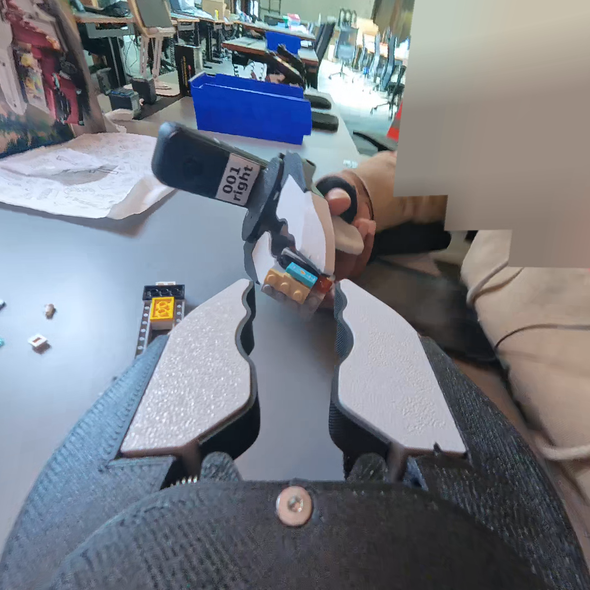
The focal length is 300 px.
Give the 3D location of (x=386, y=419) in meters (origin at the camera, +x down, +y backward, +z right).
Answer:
(0.029, -0.068, 0.021)

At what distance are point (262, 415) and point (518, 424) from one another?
19.3cm

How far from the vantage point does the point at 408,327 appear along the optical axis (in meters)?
0.097

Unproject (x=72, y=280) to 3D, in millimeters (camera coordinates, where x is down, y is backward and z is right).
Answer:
(-12, -263, -196)

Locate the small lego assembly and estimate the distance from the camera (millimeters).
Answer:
[295,289], 137 millimeters

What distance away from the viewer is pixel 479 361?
10.29 inches

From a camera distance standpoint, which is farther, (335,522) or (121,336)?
(121,336)

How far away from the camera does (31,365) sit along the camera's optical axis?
199 millimetres

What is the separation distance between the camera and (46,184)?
36.3 cm

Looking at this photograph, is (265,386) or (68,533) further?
(265,386)

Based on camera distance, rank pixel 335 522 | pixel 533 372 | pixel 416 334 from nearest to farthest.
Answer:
pixel 335 522 → pixel 416 334 → pixel 533 372

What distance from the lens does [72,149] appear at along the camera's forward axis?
458 millimetres

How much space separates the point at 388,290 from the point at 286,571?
28.1 centimetres

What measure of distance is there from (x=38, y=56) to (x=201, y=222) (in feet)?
1.147

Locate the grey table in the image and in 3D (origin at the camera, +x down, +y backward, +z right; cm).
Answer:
[77,267], at (-2.4, -27.6, -20.1)

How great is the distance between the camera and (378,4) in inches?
200.34

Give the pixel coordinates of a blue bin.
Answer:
[249,111]

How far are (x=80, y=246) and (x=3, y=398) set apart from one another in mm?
168

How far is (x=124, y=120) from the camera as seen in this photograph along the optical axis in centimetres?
62.1

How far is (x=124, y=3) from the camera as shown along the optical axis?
3.008 metres
